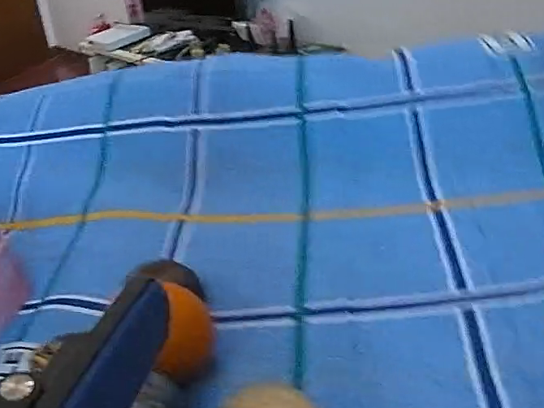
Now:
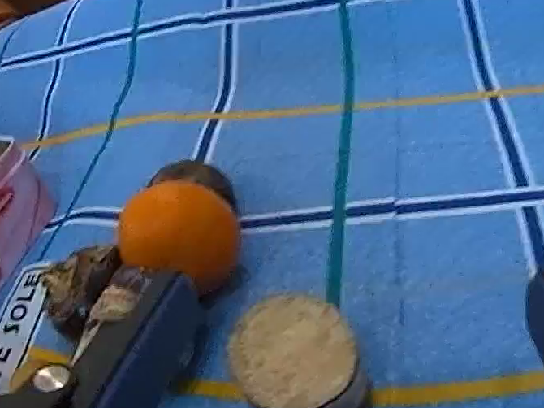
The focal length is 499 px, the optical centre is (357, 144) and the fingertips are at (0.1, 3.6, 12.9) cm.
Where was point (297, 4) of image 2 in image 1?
[260, 116]
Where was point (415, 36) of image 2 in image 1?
[367, 152]
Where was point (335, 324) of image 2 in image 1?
out of view
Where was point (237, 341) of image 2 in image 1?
out of view
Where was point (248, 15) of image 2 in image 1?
[213, 122]
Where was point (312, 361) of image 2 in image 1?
out of view
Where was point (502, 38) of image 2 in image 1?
[446, 154]
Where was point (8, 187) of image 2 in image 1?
out of view
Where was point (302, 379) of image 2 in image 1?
out of view
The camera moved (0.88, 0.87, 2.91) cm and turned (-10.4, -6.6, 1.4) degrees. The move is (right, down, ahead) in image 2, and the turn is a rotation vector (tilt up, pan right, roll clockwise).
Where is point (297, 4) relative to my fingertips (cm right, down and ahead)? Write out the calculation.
In image 1: (260, 116)
Lens distortion: too large to triangulate
Depth ≈ 30.6 cm
Right of the camera ≈ -3.8 cm
Down from the camera ≈ -8.9 cm
From the fingertips = (right, down, depth) − fingertips = (-3.8, -8.9, 30.6) − (0.1, 3.6, 12.9) = (-3.9, -12.5, 17.7) cm
Would the fingertips close on that exact spot? no
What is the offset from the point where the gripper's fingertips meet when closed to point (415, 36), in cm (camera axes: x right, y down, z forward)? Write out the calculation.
In image 1: (367, 152)
Lens distortion: too large to triangulate
Depth ≈ 28.5 cm
Right of the camera = (x − centre x) × depth ÷ focal length = (415 − 357) × 28.5 ÷ 499 = 3.3 cm
Down from the camera = (y − centre y) × depth ÷ focal length = (36 − 144) × 28.5 ÷ 499 = -6.2 cm
From the fingertips = (right, down, depth) − fingertips = (3.3, -6.2, 28.5) − (0.1, 3.6, 12.9) = (3.2, -9.8, 15.6) cm
Would the fingertips close on that exact spot? no
